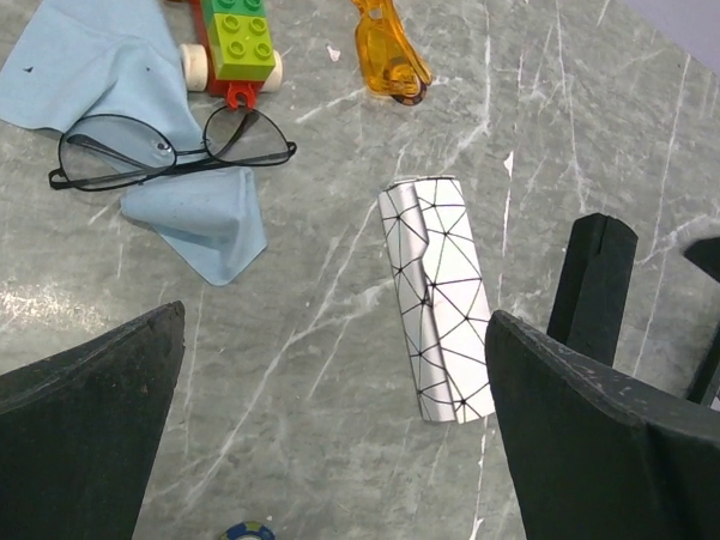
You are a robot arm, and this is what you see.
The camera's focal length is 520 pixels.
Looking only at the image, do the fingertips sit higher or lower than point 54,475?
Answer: higher
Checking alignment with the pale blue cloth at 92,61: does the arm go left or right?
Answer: left
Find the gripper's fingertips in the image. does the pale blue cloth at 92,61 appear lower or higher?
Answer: higher
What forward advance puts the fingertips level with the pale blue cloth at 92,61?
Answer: 7.4 in
